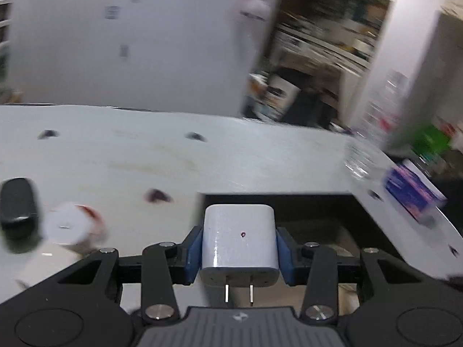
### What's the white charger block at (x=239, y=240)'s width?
3.4 centimetres

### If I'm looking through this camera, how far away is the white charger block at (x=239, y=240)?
12.2 centimetres

